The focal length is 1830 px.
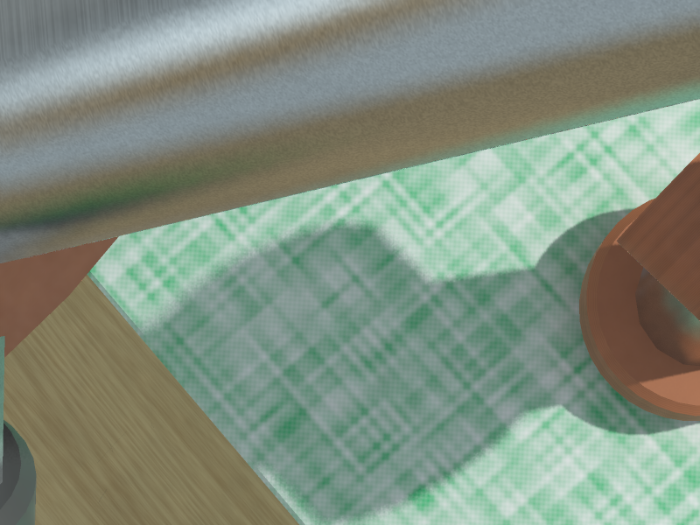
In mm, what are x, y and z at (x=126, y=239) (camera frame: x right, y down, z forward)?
(-101, -10, 824)

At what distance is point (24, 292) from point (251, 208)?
19.74 inches

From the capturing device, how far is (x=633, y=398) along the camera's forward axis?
792mm

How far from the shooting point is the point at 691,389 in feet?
2.55

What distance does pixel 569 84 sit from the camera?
230mm

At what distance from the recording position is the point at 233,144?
254 mm

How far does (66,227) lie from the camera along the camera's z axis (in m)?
0.28

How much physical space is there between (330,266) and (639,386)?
148 millimetres

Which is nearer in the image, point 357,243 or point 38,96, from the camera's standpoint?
point 38,96

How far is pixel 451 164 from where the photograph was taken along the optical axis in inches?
32.62

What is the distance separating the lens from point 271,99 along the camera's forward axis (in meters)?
0.25

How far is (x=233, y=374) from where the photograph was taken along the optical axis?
0.81 metres

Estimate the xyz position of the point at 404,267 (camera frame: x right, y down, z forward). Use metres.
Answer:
(0.025, 0.002, 0.821)

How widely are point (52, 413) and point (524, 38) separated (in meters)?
1.47

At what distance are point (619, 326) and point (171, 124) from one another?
546 millimetres

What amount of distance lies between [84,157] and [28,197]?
1.5 centimetres

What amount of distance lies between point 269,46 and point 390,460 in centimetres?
57.8

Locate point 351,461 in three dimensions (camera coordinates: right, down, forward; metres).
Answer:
(0.001, 0.088, 0.807)

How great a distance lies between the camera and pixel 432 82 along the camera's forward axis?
0.24 metres

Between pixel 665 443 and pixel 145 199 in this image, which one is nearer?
pixel 145 199
